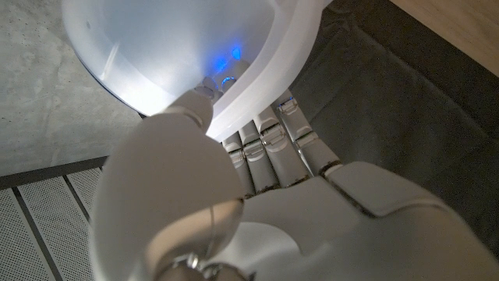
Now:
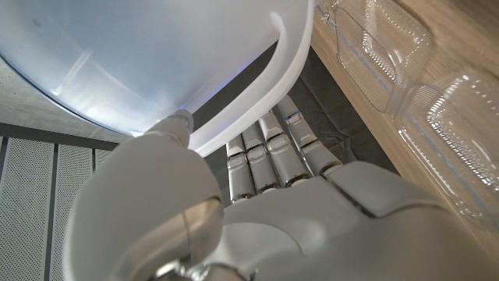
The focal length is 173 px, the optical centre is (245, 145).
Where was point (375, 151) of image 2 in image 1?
[389, 12]
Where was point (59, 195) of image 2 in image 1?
[48, 237]
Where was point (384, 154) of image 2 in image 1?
[403, 10]
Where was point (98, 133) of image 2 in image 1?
[60, 156]
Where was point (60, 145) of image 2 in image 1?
[20, 187]
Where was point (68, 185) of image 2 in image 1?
[52, 223]
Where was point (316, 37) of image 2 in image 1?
out of view
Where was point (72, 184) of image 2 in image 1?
[57, 220]
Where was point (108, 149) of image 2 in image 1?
[82, 169]
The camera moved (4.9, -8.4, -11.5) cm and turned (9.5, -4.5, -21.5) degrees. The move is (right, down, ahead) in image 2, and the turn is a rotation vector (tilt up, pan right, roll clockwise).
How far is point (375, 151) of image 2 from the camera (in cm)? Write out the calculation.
Same point in image 1: (389, 12)
Lens distortion: small, but non-square pixels can throw off triangulation
Depth by eye ≈ 52.1 cm
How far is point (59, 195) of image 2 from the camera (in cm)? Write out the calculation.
Same point in image 1: (48, 237)
Lens distortion: small, but non-square pixels can throw off triangulation
Depth by eye ≈ 104.2 cm
